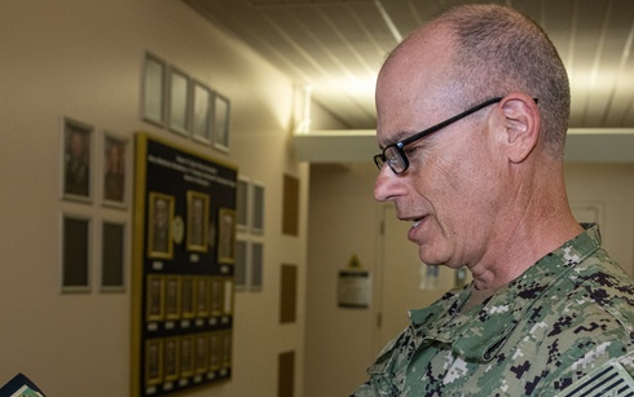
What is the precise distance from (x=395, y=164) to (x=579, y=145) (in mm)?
4980

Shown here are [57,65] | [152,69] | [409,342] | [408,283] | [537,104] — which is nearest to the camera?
[537,104]

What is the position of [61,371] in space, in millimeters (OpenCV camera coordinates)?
(-1073, 728, 3621)

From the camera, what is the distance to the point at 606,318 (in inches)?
45.0

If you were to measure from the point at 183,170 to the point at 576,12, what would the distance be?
238 centimetres

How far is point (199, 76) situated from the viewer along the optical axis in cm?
515

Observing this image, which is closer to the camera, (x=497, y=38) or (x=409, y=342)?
(x=497, y=38)

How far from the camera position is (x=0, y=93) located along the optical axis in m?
3.18

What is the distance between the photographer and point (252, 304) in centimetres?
607

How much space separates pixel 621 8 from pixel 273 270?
3.09 m

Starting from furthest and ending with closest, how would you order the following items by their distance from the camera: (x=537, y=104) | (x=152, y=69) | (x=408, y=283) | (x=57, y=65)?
(x=408, y=283) > (x=152, y=69) > (x=57, y=65) > (x=537, y=104)

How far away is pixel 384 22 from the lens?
5232 millimetres

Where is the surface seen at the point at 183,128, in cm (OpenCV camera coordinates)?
(-75, -39, 486)

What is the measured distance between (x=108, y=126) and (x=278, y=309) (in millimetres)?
2949

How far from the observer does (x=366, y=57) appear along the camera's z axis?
6.08 meters

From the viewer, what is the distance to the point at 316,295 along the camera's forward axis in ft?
30.6

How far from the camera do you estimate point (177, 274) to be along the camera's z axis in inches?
185

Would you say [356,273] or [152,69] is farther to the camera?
[356,273]

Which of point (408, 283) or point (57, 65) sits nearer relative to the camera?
point (57, 65)

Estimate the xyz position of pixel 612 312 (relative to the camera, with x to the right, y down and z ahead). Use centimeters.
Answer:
(39, 15, 115)

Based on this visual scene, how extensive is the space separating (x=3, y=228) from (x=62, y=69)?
80cm

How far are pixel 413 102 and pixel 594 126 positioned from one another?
25.6 feet

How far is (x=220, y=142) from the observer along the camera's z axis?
17.8ft
